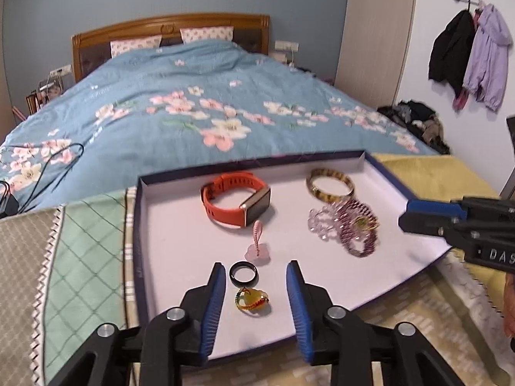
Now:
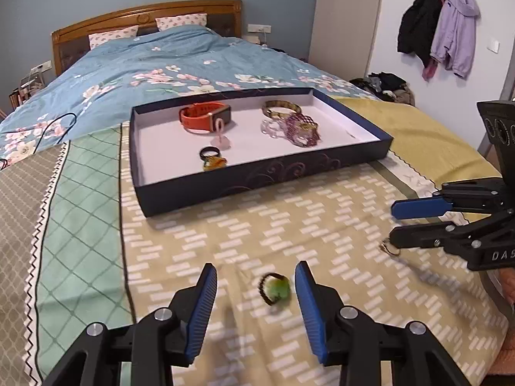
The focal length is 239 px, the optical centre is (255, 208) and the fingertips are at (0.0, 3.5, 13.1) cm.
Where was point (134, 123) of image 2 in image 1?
[142, 199]
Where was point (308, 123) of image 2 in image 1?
[365, 216]
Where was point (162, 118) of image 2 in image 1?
[179, 192]
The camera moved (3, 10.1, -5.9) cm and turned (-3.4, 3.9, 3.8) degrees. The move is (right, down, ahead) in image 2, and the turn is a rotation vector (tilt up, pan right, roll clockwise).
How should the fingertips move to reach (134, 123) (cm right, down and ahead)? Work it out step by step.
In image 1: (142, 199)
Lens distortion: too large to triangulate
Depth ≈ 27.2 cm
Right of the camera ≈ -15.9 cm
Down from the camera ≈ -11.1 cm
Offset = (right, down, depth) - fingertips = (-15.9, -11.1, 27.2) - (0.0, 3.5, 13.1) = (-15.9, -14.6, 14.1) cm
Is that point where the fingertips would close? no
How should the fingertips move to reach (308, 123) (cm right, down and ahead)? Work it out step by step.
In image 1: (365, 216)
Lens distortion: too large to triangulate
Depth ≈ 30.0 cm
Right of the camera ≈ 7.2 cm
Down from the camera ≈ -11.3 cm
Offset = (right, down, depth) - fingertips = (7.2, -11.3, 30.0) - (0.0, 3.5, 13.1) = (7.2, -14.8, 16.9) cm
Is that point where the fingertips would close? no
